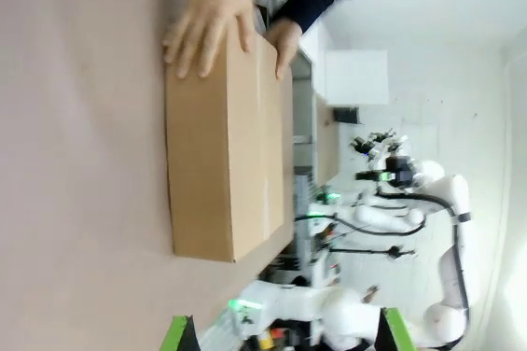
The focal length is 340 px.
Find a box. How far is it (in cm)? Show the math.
Position in the image: (223, 116)
Edge pixels: (222, 44), (227, 261)
Span in pixels = sqrt((227 - 222)^2 + (261 - 44)^2) = 217 px
Physical span ≈ 29.8 cm
Distance = focal length * physical span / span in pixels = 340 * 29.8 / 217 = 46.7 cm
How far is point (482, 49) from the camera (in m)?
2.561
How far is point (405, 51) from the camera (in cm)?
286.6
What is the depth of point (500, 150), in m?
2.729
